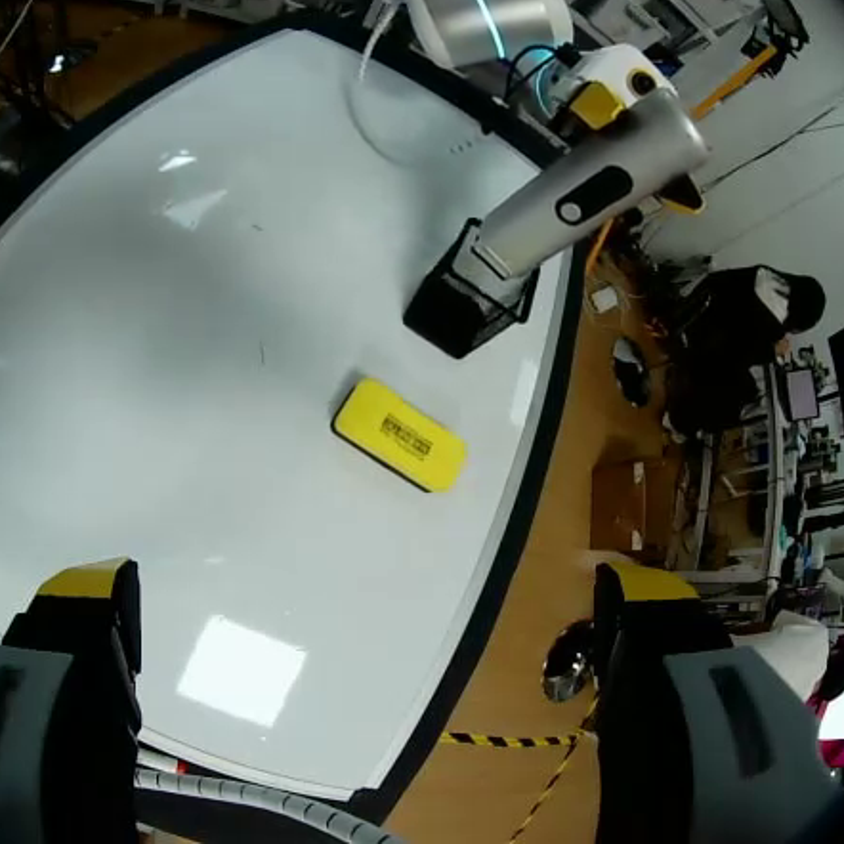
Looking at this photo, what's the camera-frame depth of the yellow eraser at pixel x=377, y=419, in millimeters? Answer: 317
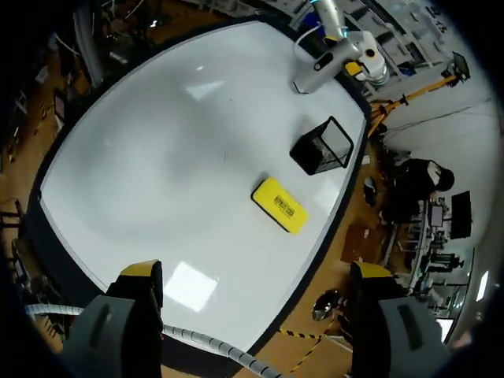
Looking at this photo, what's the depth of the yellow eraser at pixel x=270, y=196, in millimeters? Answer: 283
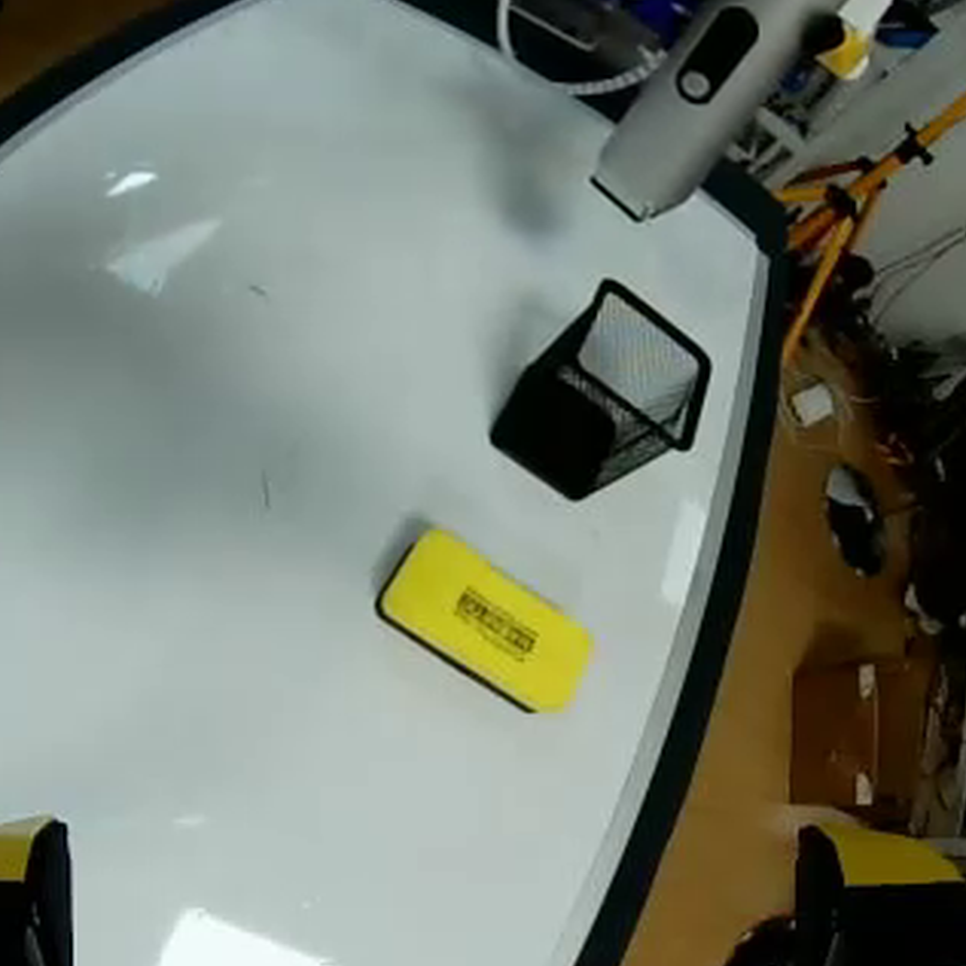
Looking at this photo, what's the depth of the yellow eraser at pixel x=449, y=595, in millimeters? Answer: 317
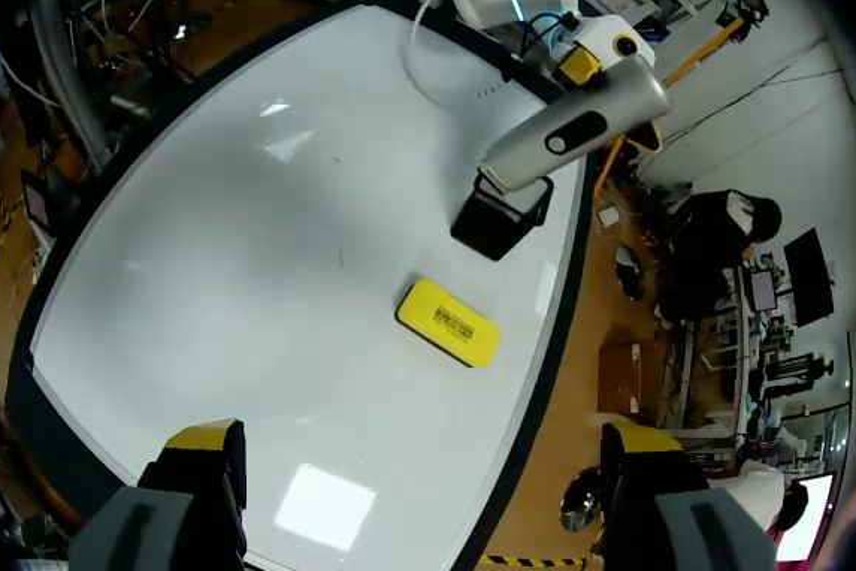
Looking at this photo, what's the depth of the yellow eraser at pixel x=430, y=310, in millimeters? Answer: 317
